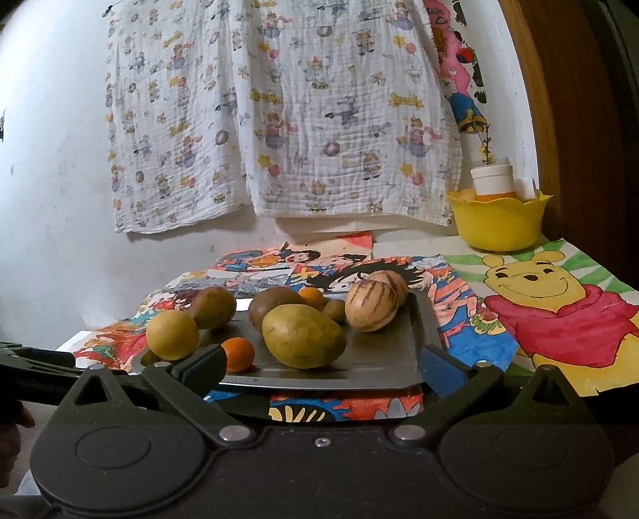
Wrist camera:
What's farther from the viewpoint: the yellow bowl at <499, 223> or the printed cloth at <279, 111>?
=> printed cloth
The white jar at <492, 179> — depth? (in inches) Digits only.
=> 17.3
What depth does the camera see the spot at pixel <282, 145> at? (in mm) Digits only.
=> 601
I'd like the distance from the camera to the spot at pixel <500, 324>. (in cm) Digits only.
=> 20.7
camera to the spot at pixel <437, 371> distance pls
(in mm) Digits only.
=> 107
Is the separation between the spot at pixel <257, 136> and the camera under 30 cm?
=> no
